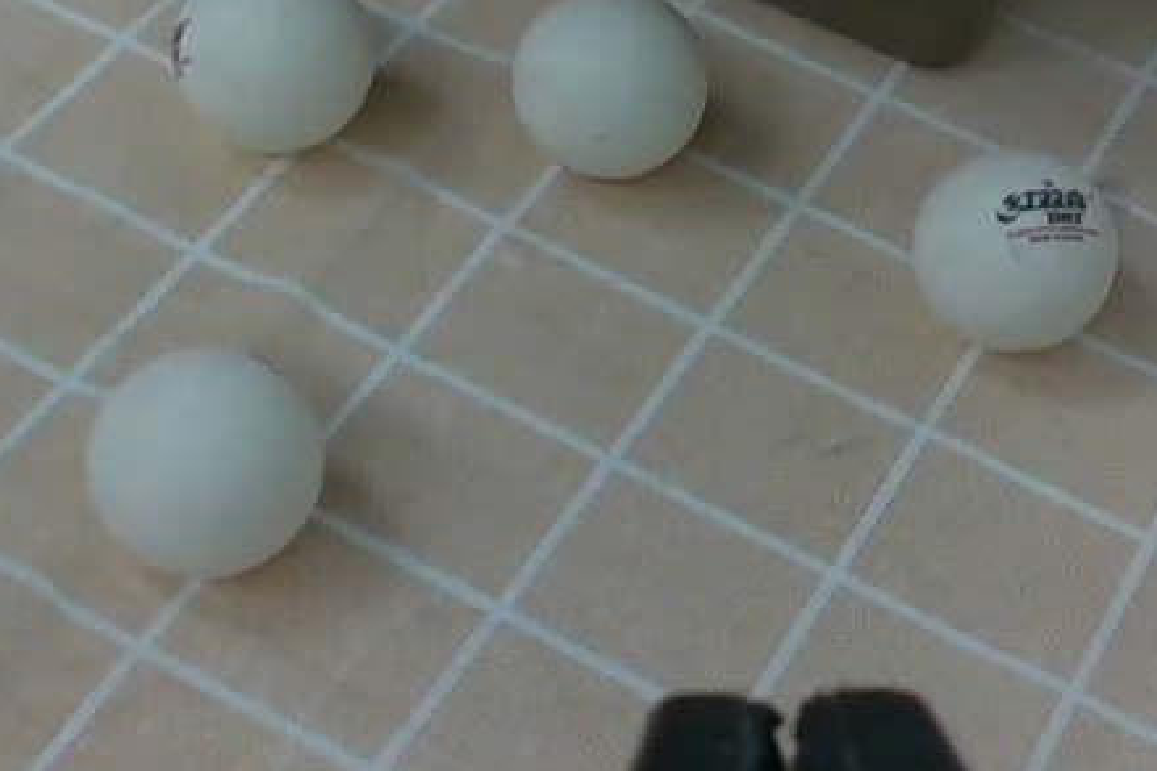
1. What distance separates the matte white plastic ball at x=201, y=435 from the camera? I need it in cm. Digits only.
40
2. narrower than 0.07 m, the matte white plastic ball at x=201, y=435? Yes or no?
yes
